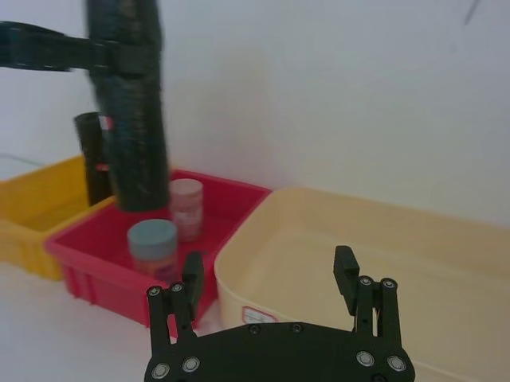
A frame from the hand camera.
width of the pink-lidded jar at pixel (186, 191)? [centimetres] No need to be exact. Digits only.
4

